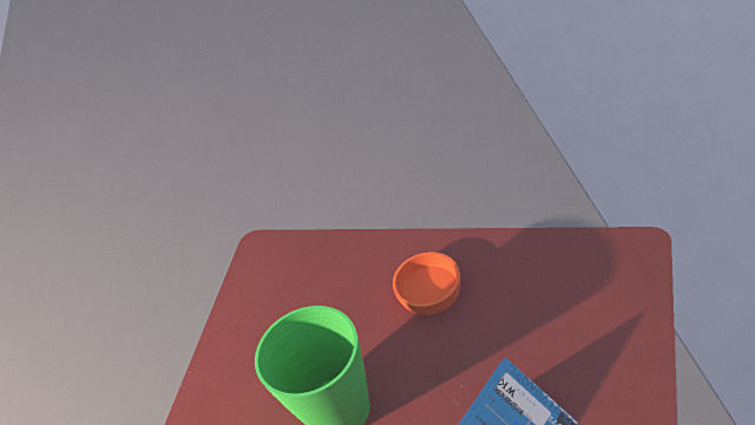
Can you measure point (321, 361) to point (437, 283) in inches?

4.8

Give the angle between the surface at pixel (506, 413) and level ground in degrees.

42

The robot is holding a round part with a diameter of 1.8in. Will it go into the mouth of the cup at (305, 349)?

yes

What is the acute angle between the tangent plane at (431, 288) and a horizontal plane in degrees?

0

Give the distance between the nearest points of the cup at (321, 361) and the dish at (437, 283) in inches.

2.8

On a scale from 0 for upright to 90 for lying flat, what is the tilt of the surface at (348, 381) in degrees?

7

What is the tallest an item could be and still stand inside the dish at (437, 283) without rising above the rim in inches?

0.5

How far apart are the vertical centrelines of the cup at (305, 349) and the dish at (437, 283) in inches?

5.0

